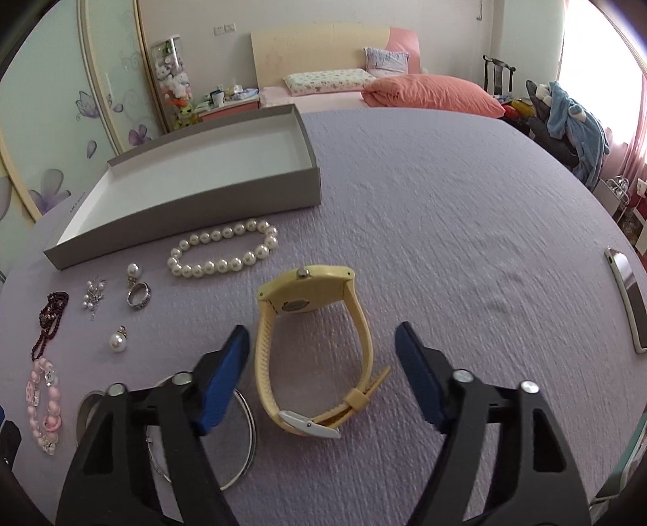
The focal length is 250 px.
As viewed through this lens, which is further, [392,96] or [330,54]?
[330,54]

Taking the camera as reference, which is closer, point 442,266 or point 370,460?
point 370,460

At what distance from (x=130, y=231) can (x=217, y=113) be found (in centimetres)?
181.9

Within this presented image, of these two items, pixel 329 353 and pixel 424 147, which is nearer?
pixel 329 353

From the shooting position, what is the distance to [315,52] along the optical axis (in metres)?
1.500

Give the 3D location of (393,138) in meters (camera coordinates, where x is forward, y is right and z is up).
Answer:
(0.281, 0.090, 0.158)

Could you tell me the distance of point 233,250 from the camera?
0.563 feet

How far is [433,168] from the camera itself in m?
0.233

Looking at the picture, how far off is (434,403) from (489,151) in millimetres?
359

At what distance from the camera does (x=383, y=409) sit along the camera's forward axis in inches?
4.05

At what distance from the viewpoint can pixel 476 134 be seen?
315mm

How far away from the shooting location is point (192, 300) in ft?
0.480

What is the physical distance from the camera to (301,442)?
94 mm

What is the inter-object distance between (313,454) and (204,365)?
0.215ft

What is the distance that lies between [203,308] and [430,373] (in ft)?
0.433

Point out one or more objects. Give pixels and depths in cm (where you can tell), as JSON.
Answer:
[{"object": "ring", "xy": [138, 300]}, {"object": "yellow watch", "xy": [316, 348], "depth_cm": 12.6}, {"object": "grey tray", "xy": [194, 217], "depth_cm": 17.5}, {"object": "phone", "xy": [629, 300]}, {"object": "pearl bracelet", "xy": [225, 253]}]

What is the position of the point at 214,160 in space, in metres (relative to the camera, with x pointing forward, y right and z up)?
(0.264, -0.131, 0.124)

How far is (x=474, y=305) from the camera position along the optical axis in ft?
0.439
